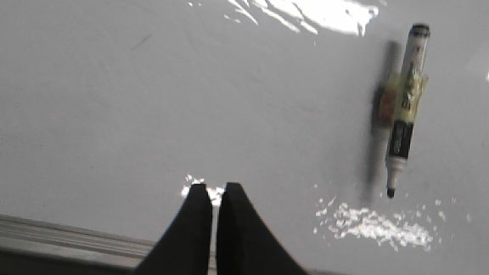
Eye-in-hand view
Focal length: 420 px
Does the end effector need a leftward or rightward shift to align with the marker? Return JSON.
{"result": "right"}
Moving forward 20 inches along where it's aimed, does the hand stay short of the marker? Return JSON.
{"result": false}
